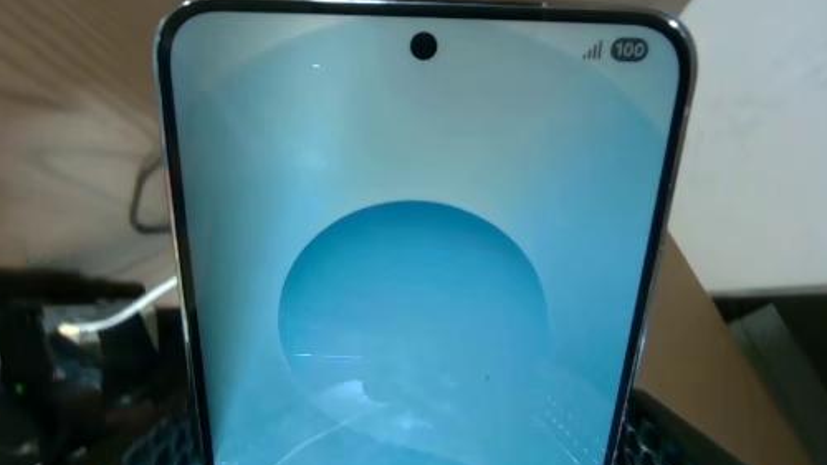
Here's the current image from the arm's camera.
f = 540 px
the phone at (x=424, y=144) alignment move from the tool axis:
Right by 4 mm, up by 50 mm
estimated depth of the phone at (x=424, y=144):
76 mm
